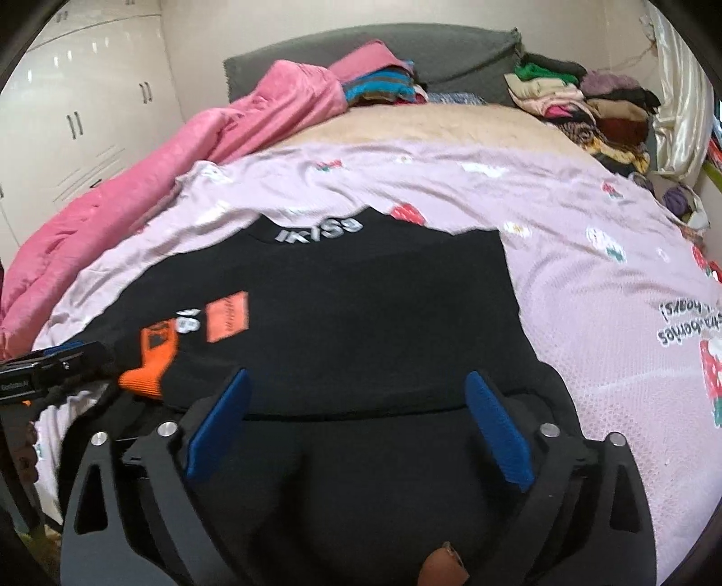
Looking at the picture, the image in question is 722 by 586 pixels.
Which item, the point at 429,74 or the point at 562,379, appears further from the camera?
the point at 429,74

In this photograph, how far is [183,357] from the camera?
19.4 cm

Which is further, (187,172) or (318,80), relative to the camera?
(318,80)

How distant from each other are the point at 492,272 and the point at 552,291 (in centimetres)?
6.9

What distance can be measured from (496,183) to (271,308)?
1.255 feet

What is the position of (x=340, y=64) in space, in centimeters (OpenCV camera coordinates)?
(-11.9, -145.6, 128.2)

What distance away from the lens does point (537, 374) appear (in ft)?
0.501

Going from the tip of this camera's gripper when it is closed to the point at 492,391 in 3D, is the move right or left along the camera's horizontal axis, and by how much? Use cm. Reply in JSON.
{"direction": "right", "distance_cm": 4.9}

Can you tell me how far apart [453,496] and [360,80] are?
167.1cm

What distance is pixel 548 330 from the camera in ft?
0.614

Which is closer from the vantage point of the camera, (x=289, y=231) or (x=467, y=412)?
(x=467, y=412)

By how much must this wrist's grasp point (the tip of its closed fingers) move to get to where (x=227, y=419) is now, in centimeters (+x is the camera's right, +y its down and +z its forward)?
(-5.0, 0.9, -4.3)

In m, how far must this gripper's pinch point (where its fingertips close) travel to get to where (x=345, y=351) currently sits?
0.061

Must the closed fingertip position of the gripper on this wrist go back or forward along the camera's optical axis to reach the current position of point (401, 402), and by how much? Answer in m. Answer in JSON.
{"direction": "forward", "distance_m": 0.031}

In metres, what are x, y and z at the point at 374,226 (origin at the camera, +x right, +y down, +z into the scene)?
(0.017, -0.074, 0.291)

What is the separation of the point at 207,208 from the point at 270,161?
251 mm

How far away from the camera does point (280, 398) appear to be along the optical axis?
0.543 ft

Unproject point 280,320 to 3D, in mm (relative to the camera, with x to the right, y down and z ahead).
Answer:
(-62, 20, 212)

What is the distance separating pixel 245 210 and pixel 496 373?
0.359m

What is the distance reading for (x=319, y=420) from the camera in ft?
0.521

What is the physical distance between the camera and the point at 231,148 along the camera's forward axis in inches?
28.58

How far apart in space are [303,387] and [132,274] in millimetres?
349

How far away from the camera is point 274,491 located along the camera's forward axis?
12.5cm

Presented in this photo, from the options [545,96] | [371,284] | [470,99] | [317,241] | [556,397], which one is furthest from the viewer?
[470,99]

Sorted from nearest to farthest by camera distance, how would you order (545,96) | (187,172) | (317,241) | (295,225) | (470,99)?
(317,241) → (295,225) → (187,172) → (545,96) → (470,99)

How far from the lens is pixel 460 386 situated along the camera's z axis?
0.162 metres

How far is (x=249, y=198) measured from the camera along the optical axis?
40.9 centimetres
